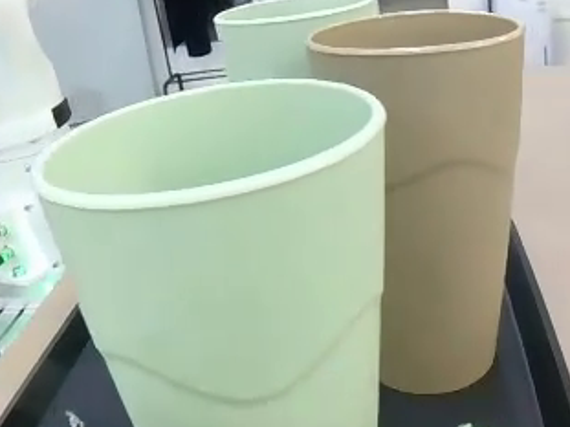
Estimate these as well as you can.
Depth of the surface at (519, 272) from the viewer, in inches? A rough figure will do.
Its depth is about 14 inches.

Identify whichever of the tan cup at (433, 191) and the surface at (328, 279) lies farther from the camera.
My answer is the tan cup at (433, 191).

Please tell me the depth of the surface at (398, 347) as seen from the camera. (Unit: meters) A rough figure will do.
Depth: 0.28 meters.

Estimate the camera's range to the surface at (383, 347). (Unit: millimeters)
Roughly 289 millimeters.

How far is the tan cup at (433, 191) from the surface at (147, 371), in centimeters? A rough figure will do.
That's roughly 13 centimeters.

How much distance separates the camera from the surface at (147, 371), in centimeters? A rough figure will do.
It's 15 centimeters away.

